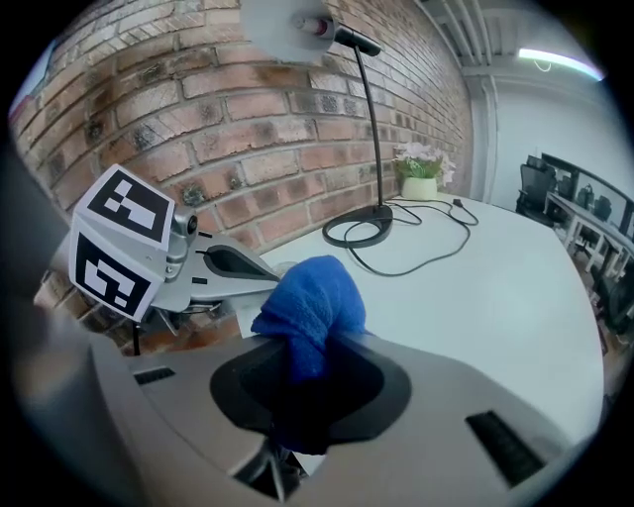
Input: How far is the point at (280,267) from where the picture was taken?
Output: about 25.8 cm
Input: The cloth located at (311,303) — depth?
Output: about 9.7 cm
Input: Now find how far the cloth located at (311,303) is from the point at (196,175).
Output: about 26.8 cm
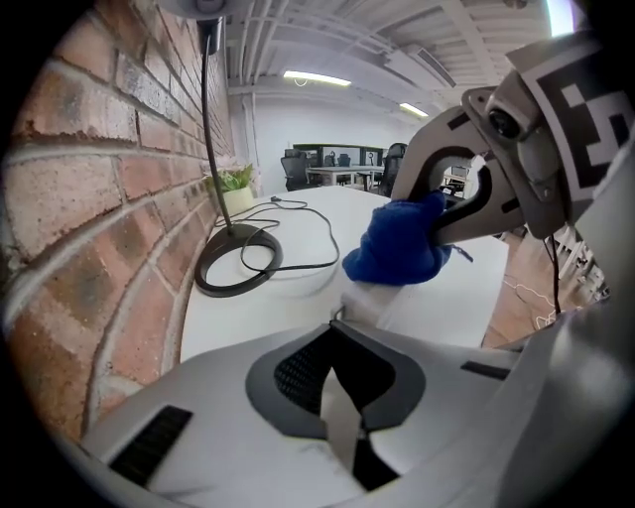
Input: How far is the power strip located at (386,303) from where the picture was taken?
Output: about 10.1 cm
Input: The point at (328,164) — depth?
Output: about 384.1 cm
Input: Now find how far the power strip located at (386,303) is from the point at (328,164).
Output: about 443.3 cm
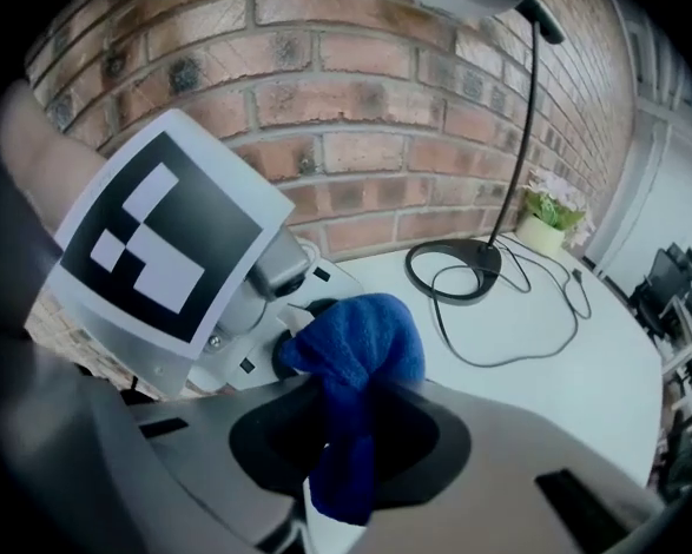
Input: How far is the cloth located at (357,341) from where the picture was taken?
Output: about 10.0 cm
Input: The point at (249,146) — depth?
Output: about 16.0 cm
Input: Now find how far the point at (303,134) is from the cloth located at (357,341).
Output: about 21.7 cm
